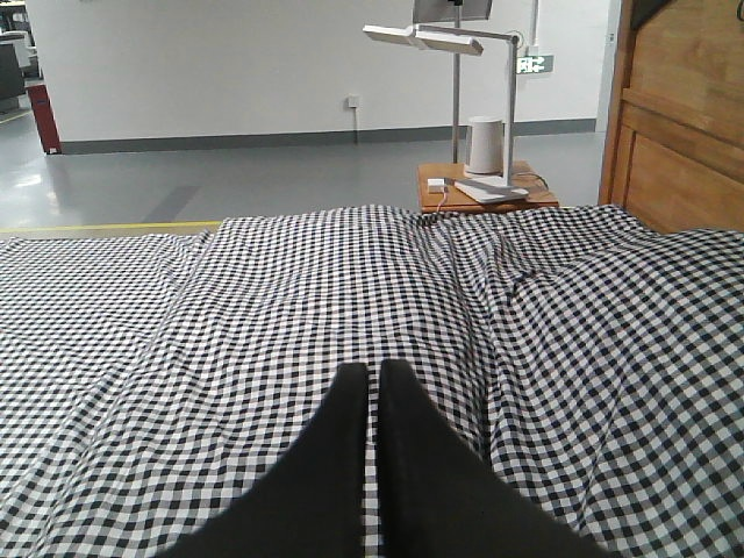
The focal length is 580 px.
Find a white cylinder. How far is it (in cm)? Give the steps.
Location: (485, 142)
Edges: (484, 116), (484, 173)
Span in pixels = 173 - 116 = 57 px
Physical span ≈ 18.0 cm
Distance = focal length × physical span / span in pixels = 580 × 18.0 / 57 = 183.2 cm
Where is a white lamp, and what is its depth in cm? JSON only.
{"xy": [424, 38], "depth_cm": 129.5}
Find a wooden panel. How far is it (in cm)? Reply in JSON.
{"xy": [680, 129], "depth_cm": 113.1}
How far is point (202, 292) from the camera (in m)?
1.077
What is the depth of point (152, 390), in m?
0.786
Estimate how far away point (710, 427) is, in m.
0.604
